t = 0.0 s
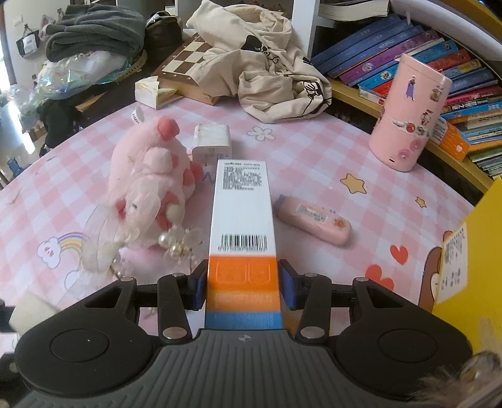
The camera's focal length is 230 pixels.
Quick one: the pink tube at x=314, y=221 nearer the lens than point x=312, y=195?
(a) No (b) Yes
(b)
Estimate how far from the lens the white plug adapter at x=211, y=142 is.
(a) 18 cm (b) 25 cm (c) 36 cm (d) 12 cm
(b)
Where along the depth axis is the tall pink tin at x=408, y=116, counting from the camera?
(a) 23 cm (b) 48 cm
(a)
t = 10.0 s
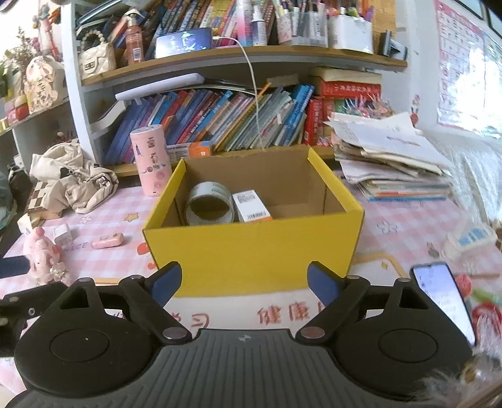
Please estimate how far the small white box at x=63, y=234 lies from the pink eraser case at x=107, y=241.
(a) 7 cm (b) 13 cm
(b)
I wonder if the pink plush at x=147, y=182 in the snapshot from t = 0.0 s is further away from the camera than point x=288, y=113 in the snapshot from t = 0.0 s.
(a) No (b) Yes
(a)
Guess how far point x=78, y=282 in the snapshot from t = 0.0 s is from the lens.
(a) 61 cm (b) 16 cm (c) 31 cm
(b)
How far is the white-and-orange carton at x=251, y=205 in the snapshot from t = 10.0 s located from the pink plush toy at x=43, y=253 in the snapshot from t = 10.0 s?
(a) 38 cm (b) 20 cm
(a)
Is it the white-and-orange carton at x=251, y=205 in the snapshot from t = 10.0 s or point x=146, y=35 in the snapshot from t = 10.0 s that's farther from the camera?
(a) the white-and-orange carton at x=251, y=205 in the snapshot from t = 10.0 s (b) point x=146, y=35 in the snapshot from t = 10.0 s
(b)
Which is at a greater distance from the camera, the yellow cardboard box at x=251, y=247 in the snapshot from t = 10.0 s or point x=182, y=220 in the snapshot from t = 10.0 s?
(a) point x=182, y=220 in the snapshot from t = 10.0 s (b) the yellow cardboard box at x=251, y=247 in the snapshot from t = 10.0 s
(a)
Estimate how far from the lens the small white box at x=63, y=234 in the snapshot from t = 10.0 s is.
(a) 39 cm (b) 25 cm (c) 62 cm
(a)
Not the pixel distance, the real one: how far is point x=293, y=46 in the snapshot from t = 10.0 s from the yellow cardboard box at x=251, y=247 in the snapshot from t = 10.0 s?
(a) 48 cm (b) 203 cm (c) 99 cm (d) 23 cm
(a)
